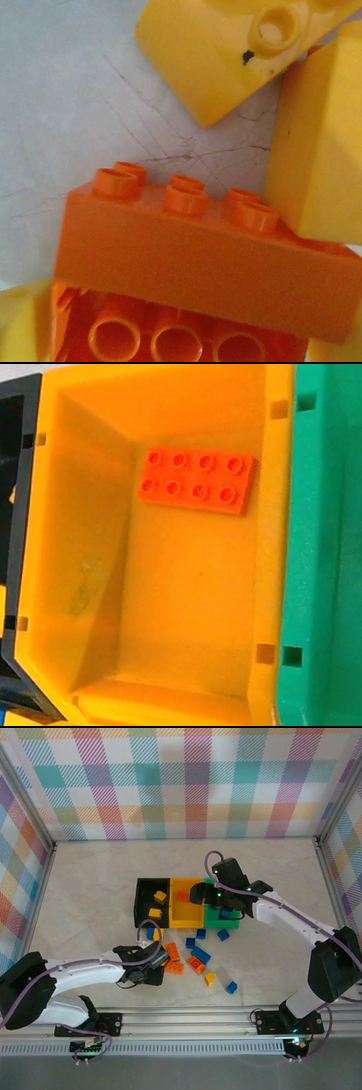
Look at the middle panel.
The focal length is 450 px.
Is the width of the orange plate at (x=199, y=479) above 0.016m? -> yes
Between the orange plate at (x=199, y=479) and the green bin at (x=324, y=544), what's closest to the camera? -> the green bin
